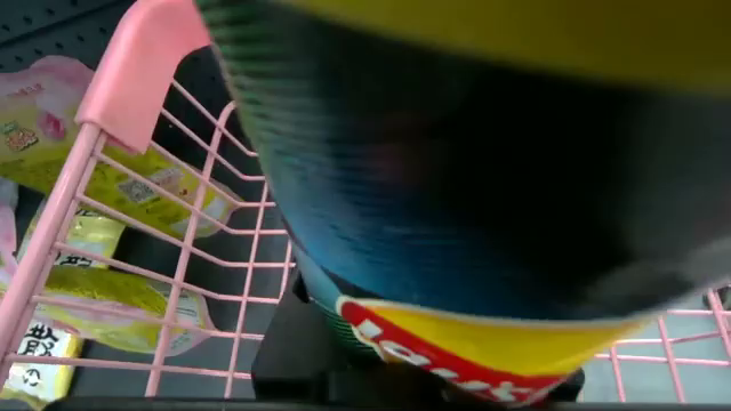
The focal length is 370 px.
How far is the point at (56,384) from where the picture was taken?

The depth is 350 millimeters.

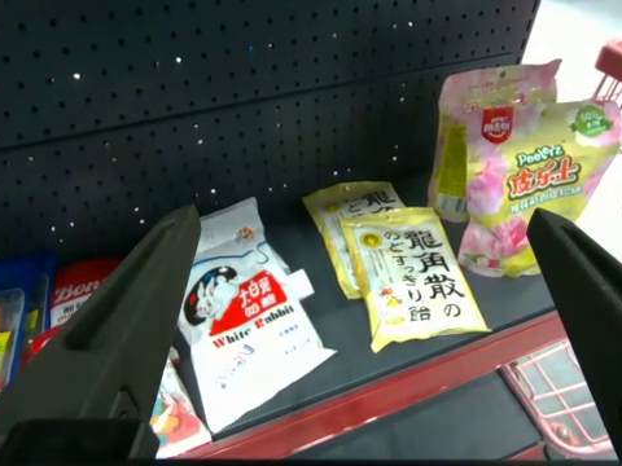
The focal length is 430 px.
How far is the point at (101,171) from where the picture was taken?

The depth is 496 millimeters.

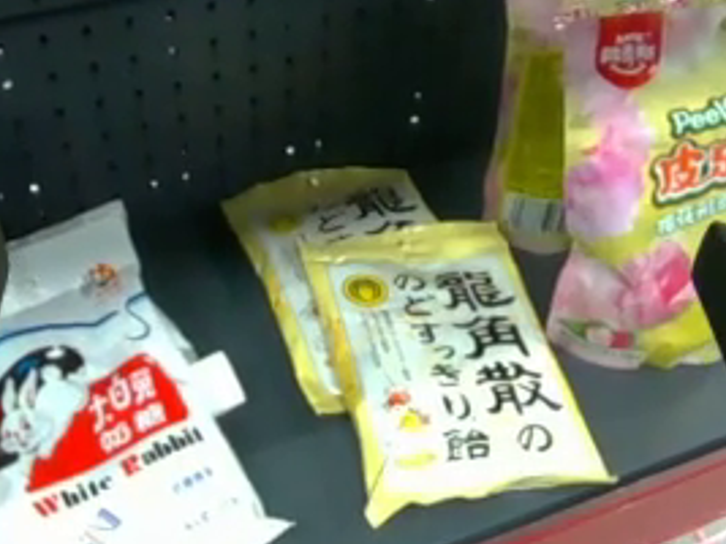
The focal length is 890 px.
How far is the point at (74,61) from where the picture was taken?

The depth is 501 millimeters.

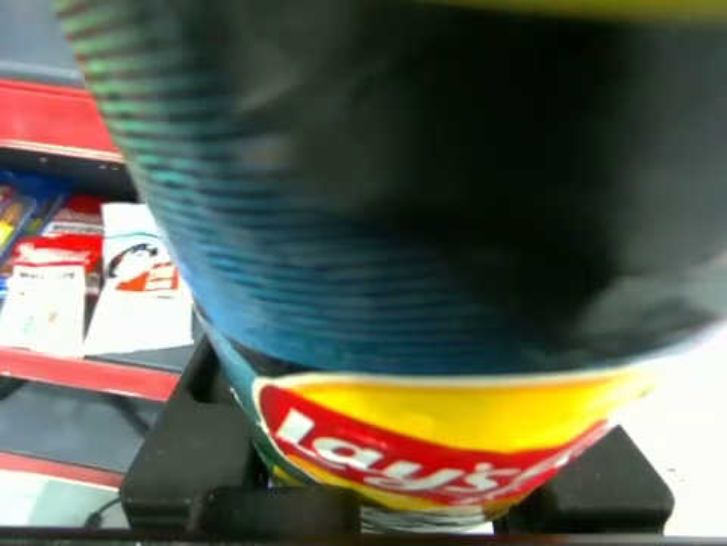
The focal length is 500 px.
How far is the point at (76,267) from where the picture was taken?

The depth is 635 millimeters.

